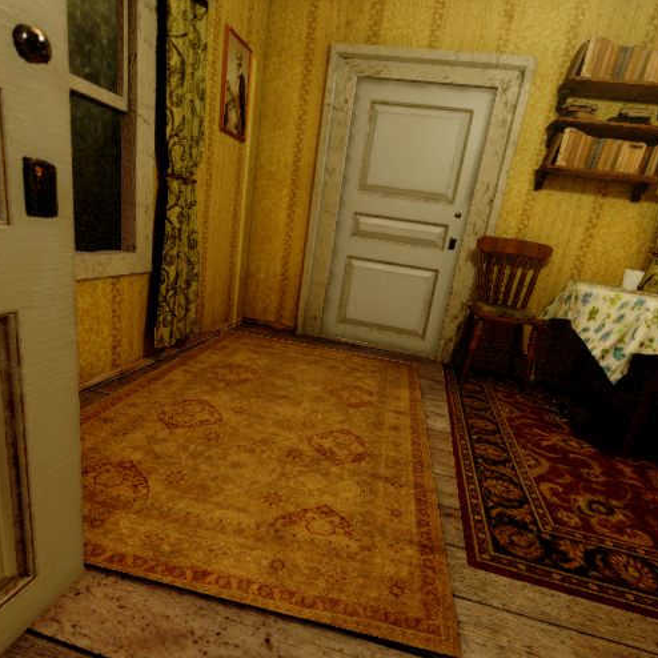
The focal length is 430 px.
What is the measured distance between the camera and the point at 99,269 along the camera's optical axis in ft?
7.05

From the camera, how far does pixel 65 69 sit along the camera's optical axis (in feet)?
2.71

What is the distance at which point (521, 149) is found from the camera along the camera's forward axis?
3.39 meters

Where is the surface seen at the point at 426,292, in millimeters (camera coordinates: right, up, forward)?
(860, 309, 3786)

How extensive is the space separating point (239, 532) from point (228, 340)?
2.25m

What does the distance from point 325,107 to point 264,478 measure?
307 cm

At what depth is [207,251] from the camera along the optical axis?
324cm

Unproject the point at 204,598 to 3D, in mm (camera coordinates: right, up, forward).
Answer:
(-337, -732, 1100)

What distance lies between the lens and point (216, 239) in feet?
11.0

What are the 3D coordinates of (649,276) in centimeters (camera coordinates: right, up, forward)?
(239, 38, 324)

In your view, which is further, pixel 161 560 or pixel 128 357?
pixel 128 357

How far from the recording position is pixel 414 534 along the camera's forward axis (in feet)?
4.77

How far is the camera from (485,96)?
342 centimetres

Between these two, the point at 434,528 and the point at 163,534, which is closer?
the point at 163,534

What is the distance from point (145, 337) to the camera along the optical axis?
8.71ft

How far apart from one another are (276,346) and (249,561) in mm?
2312

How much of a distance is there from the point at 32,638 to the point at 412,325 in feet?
11.0

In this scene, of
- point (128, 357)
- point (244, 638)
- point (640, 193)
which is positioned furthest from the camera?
point (640, 193)

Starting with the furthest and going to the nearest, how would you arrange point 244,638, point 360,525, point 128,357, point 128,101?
point 128,357
point 128,101
point 360,525
point 244,638

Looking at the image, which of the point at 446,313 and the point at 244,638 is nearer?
the point at 244,638

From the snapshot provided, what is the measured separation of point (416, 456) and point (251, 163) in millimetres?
2864

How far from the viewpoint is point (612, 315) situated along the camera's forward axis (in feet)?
7.76

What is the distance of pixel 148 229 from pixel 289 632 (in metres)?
2.17
